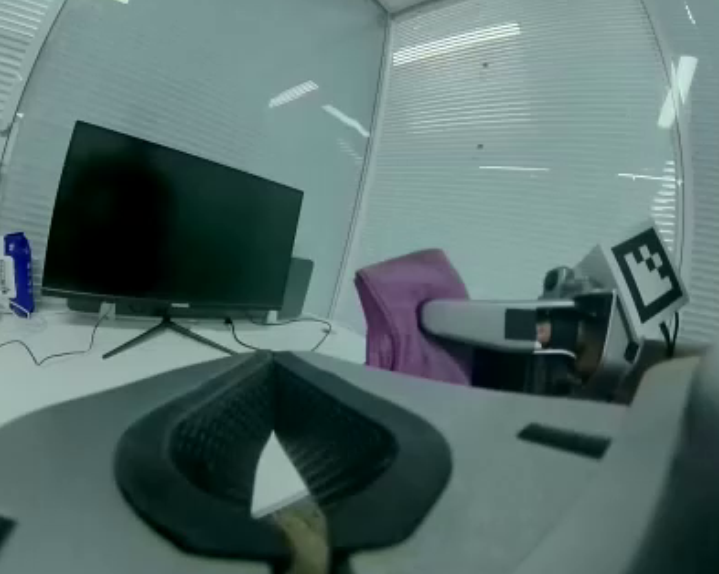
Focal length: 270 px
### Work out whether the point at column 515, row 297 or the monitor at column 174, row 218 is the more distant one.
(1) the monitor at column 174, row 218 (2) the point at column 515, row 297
(2)

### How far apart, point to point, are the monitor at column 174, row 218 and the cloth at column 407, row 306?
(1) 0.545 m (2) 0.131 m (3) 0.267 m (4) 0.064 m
(1)

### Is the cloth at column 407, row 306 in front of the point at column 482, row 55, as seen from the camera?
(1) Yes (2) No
(1)

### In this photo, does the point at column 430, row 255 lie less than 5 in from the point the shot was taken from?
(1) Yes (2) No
(2)

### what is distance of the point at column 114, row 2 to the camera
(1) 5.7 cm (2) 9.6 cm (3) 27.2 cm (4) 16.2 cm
(3)

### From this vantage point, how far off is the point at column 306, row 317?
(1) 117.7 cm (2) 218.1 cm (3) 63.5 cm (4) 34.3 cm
(1)

